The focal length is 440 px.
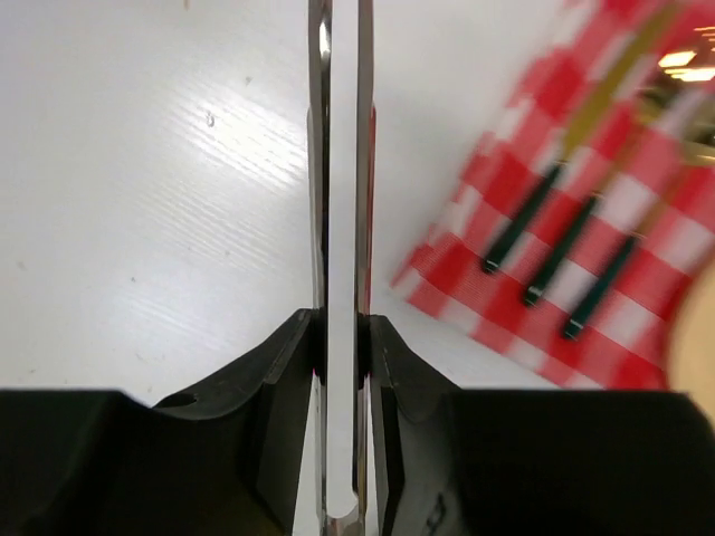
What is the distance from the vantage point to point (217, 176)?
10.71 inches

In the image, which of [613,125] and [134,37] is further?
[613,125]

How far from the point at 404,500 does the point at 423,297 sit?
0.751 feet

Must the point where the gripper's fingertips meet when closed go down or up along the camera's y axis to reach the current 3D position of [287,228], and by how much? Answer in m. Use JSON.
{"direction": "up", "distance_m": 0.045}

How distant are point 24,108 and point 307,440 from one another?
280mm

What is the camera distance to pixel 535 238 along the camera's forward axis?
29.0 centimetres

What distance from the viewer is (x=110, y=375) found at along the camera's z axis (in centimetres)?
30.3

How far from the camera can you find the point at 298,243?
286 millimetres

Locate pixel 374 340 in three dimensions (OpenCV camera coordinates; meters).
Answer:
(0.005, 0.018, 0.118)

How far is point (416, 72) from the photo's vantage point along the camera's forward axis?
0.858 feet

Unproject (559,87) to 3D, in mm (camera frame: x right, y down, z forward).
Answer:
(123, -113, 266)

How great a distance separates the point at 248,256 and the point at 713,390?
0.347 metres

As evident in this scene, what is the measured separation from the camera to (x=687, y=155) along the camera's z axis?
0.278 meters

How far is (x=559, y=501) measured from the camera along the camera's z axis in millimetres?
28

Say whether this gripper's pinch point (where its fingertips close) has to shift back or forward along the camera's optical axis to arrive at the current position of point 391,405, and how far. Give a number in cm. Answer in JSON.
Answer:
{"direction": "back", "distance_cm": 7.6}

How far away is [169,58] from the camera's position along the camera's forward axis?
0.253 metres

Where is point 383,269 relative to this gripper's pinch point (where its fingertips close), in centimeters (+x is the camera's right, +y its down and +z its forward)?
(2.4, -1.8, 14.5)

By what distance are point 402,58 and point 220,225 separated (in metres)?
0.151

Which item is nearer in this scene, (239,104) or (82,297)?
(239,104)

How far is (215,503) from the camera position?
0.062m

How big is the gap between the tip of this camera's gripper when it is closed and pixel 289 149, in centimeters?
15.6

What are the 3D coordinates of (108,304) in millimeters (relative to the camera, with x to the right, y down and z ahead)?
(-165, 21, 289)

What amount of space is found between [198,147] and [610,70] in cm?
25.6

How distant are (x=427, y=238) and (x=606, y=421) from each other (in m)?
0.259

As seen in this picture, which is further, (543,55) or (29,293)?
(29,293)
